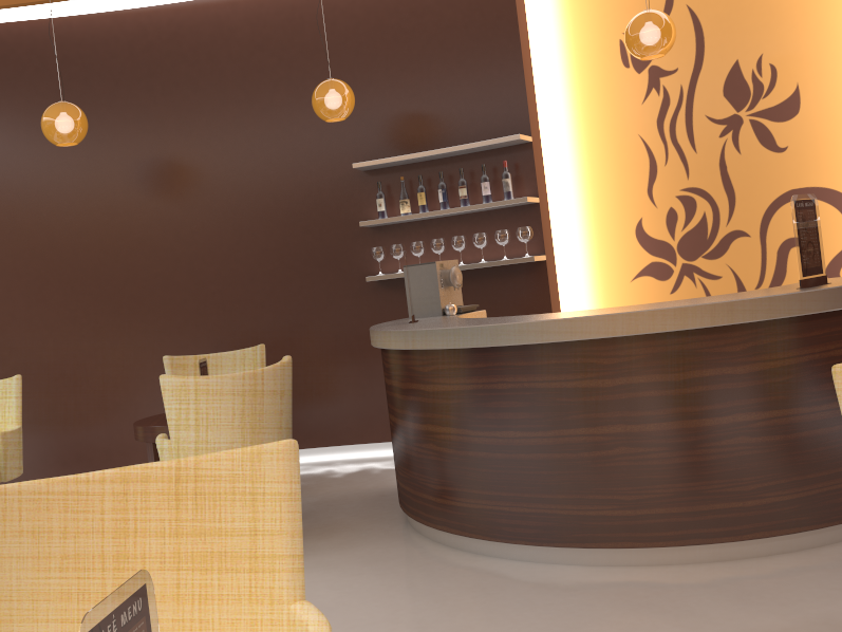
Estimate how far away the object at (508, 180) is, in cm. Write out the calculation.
Edges: (504, 160), (509, 199)
Actual size: about 28.6 cm
Size in pixels = sqrt((509 - 504)^2 + (199 - 160)^2) = 39 px
Focal length: about 940 px
Depth = focal length * actual size / size in pixels = 940 * 28.6 / 39 = 689.3 cm
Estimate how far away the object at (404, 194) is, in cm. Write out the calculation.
Edges: (401, 176), (406, 215)
Actual size: about 29.7 cm
Size in pixels = sqrt((406 - 401)^2 + (215 - 176)^2) = 39 px
Depth = focal length * actual size / size in pixels = 940 * 29.7 / 39 = 715.8 cm
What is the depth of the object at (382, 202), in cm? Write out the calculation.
Edges: (378, 182), (383, 218)
Actual size: about 28.5 cm
Size in pixels = sqrt((383 - 378)^2 + (218 - 182)^2) = 36 px
Depth = focal length * actual size / size in pixels = 940 * 28.5 / 36 = 744.2 cm
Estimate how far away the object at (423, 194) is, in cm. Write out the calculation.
Edges: (418, 175), (424, 212)
Actual size: about 28.3 cm
Size in pixels = sqrt((424 - 418)^2 + (212 - 175)^2) = 37 px
Depth = focal length * actual size / size in pixels = 940 * 28.3 / 37 = 719.0 cm
